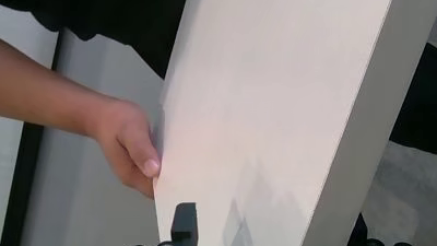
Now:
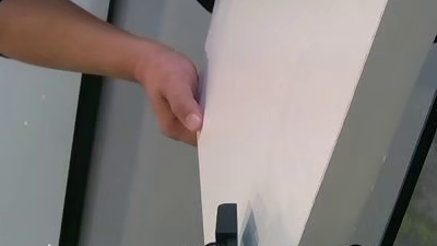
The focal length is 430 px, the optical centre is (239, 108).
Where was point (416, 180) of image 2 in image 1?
hidden
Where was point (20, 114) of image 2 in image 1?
out of view
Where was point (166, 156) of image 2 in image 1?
[108, 174]
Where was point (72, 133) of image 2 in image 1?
[17, 151]
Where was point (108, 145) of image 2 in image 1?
[52, 163]
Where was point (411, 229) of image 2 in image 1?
hidden
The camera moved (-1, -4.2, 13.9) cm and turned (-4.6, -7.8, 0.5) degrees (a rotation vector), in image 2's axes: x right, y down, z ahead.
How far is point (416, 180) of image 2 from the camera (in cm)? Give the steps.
Match in image 1: hidden, so can't triangulate
Depth ≈ 136.2 cm
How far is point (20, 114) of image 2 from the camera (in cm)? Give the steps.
Match in image 1: out of view, so can't triangulate
Depth ≈ 111.6 cm
